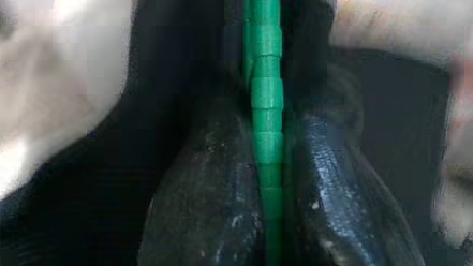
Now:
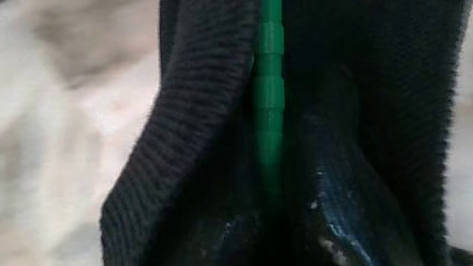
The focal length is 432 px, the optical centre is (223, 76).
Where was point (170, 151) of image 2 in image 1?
on the gripper
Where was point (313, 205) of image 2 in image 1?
on the gripper
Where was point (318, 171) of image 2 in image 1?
on the gripper
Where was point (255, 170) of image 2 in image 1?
on the gripper
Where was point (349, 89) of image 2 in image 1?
on the gripper
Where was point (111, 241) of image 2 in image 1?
on the gripper
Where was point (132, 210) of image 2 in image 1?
on the gripper
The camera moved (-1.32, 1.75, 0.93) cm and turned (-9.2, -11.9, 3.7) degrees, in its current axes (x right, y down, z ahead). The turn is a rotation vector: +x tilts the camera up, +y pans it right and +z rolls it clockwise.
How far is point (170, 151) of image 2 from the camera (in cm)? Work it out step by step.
Same point in image 1: it moves with the camera, so can't triangulate
Depth: about 6.2 cm
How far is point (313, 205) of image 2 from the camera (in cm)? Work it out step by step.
Same point in image 1: it moves with the camera, so can't triangulate
Depth: about 5.6 cm
